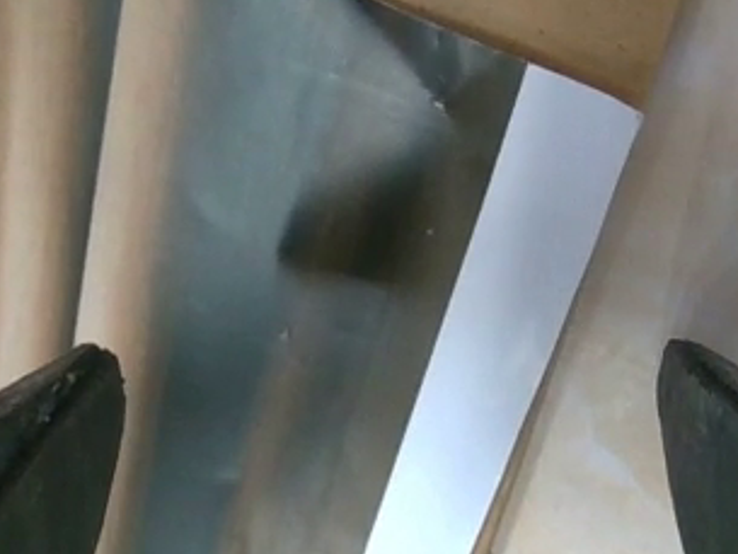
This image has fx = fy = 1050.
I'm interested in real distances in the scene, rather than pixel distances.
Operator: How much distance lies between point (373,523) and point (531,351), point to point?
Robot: 48 mm
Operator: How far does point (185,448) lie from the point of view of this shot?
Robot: 196 mm
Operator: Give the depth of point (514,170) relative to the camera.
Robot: 147 mm
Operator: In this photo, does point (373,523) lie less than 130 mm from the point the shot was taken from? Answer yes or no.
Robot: No
